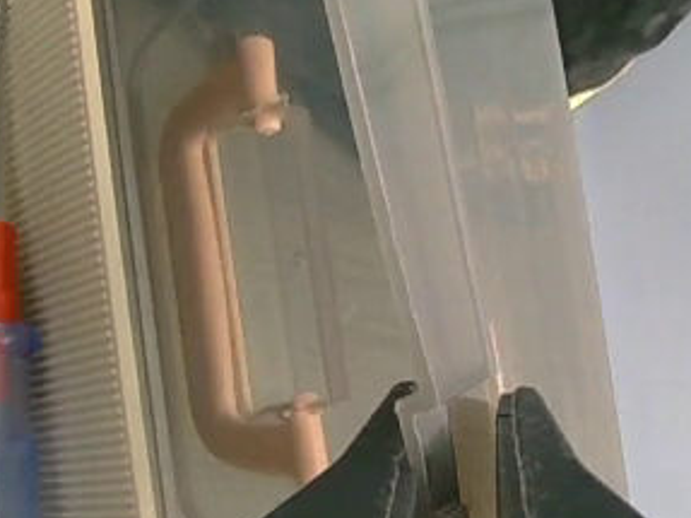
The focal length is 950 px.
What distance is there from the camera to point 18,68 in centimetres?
21.2

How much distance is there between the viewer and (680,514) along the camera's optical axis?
68.5cm

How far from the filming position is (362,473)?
0.338ft

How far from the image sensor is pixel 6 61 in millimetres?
215

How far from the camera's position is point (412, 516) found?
0.09 meters

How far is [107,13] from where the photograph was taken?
206mm

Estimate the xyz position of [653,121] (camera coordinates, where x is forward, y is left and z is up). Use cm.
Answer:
(78.3, -26.3, 11.7)

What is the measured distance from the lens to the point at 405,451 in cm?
11.2

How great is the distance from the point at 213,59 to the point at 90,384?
2.70 inches

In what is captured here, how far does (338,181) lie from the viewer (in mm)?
183

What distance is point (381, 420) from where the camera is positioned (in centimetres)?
12.3

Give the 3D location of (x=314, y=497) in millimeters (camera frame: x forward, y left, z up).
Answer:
(96, 3, -24)

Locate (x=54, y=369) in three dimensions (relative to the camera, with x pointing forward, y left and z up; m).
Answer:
(0.197, 0.057, -0.022)
